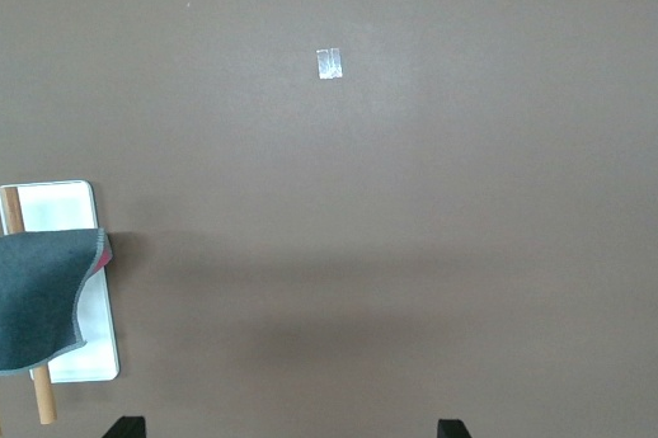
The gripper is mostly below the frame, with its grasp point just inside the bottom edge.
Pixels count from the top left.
How far off are the gripper fingertips from the cloth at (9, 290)? Measure in mm. Answer in JSON.
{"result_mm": 387}
